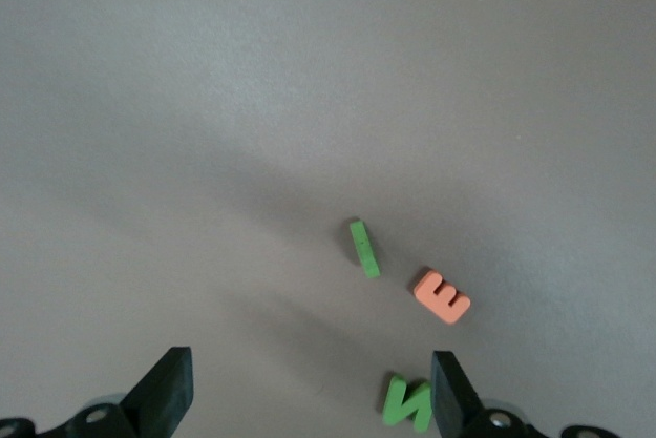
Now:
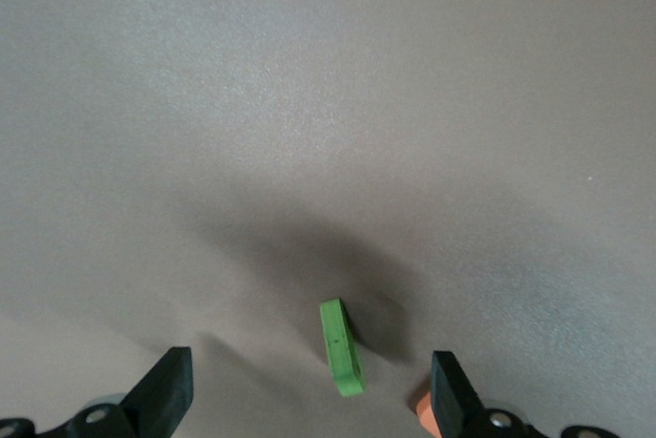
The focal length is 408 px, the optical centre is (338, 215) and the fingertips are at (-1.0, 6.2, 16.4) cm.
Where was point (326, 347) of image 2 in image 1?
[356, 246]
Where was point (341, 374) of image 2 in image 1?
[366, 261]
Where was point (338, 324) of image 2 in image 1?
[362, 234]
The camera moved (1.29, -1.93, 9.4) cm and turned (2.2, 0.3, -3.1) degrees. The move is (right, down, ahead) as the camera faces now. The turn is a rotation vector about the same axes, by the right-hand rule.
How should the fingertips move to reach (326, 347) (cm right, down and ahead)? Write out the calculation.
Same point in image 1: (356, 246)
Lens distortion: small
With the camera's turn undone = (356, 246) rotated by (-2.2, -0.3, 3.1) degrees = (352, 263)
Disparity in y = 263 - 347 = -84 px
Pixels from centre = 263 - 215 = 48 px
Depth = (focal length · move down - pixels from centre · move ahead) / disparity = (408 · (-1.93) - 48 · 9.4) / (-84) = (-787.44 - 451.2) / (-84) = -1238.64 / (-84) = 14.7 cm
Right of the camera = (x - centre x) · depth / focal length = (326 - 338) · 14.7 / 408 = -0.4 cm
Down from the camera = (y - centre y) · depth / focal length = (347 - 215) · 14.7 / 408 = 4.8 cm
From the fingertips = (right, down, depth) - fingertips = (-0.4, 4.8, 14.7) - (-1.0, 6.2, 16.4) = (0.6, -1.4, -1.7) cm
Between the fingers? maybe
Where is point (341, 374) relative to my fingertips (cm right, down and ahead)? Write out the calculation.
Same point in image 1: (366, 261)
Lens distortion: small
With the camera's turn undone = (366, 261) rotated by (-2.2, -0.3, 3.1) degrees = (361, 278)
Disparity in y = 278 - 374 = -96 px
Pixels from centre = 278 - 215 = 63 px
Depth = (focal length · move down - pixels from centre · move ahead) / disparity = (408 · (-1.93) - 63 · 9.4) / (-96) = (-787.44 - 592.2) / (-96) = -1379.64 / (-96) = 14.4 cm
Right of the camera = (x - centre x) · depth / focal length = (341 - 338) · 14.4 / 408 = 0.1 cm
Down from the camera = (y - centre y) · depth / focal length = (374 - 215) · 14.4 / 408 = 5.6 cm
From the fingertips = (right, down, depth) - fingertips = (0.1, 5.6, 14.4) - (-1.0, 6.2, 16.4) = (1.1, -0.6, -2.0) cm
Between the fingers? yes
